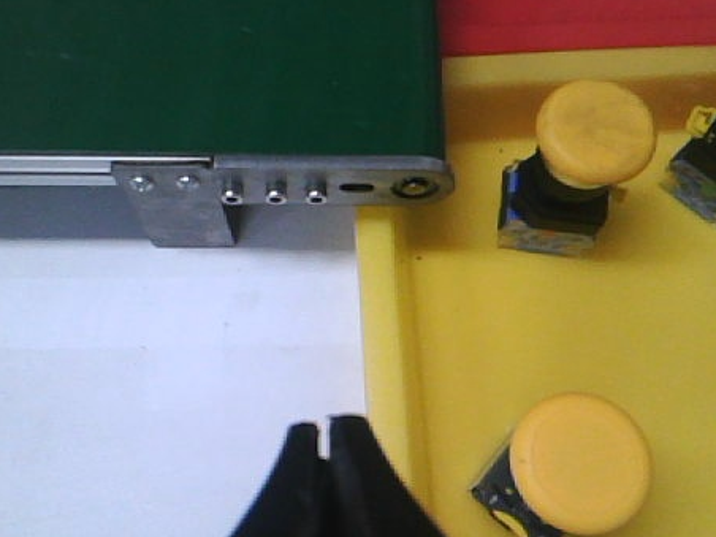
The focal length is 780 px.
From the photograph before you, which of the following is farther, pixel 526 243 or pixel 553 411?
pixel 526 243

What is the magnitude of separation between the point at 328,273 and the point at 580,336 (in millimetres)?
102

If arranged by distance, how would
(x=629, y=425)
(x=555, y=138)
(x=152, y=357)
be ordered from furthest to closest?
1. (x=152, y=357)
2. (x=555, y=138)
3. (x=629, y=425)

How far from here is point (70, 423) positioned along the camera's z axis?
292 millimetres

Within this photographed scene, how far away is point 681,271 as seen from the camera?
1.048ft

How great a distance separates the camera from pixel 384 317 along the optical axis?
278 millimetres

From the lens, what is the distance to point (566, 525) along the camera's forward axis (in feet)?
0.699

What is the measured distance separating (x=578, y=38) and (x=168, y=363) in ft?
0.691

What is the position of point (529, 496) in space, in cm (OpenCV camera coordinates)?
(4.7, 6.2, 21.5)

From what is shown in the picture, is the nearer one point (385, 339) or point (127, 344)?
point (385, 339)

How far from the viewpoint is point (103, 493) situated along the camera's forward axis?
284mm

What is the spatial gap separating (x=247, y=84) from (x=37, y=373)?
139 mm

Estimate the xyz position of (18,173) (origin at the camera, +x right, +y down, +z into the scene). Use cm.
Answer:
(-11.5, -3.2, 25.9)

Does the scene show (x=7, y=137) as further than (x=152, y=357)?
No

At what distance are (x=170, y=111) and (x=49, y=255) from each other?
0.320 feet

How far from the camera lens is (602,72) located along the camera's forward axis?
1.040ft

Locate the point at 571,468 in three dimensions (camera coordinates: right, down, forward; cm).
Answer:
(5.8, 5.4, 21.6)

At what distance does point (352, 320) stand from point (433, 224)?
0.053m

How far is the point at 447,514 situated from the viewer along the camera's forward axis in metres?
0.283

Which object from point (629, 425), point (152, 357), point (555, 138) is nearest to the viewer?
point (629, 425)

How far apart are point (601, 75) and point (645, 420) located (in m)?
0.135

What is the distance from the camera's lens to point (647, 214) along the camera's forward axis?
1.075 feet

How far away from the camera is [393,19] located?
275 millimetres
